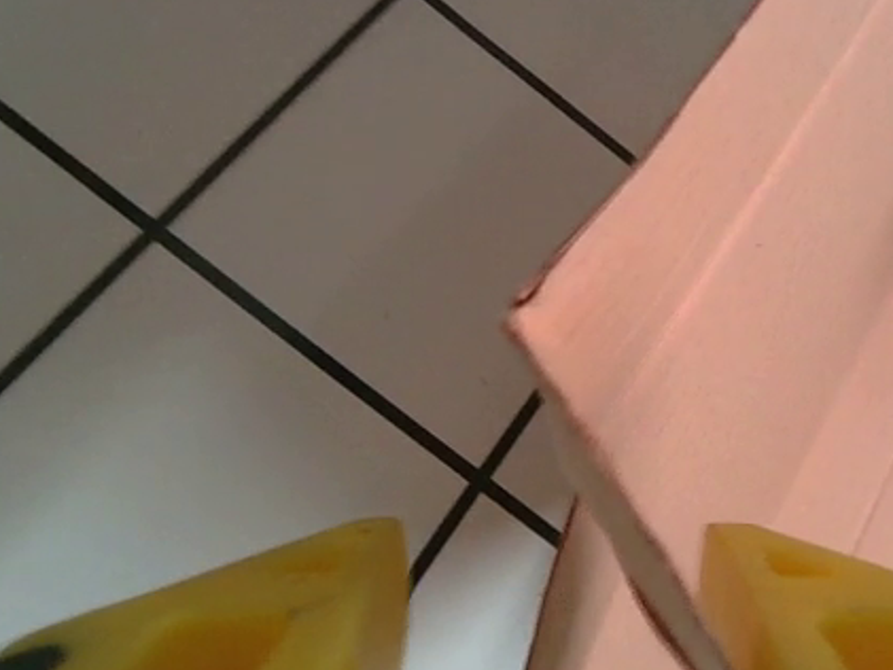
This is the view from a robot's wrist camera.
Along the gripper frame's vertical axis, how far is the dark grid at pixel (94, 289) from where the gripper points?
Shift 2.1 cm down.
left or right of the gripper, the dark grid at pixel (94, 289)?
Left, as far as I can tell.
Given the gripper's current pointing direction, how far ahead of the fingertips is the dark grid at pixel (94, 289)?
Something like 10.1 cm.
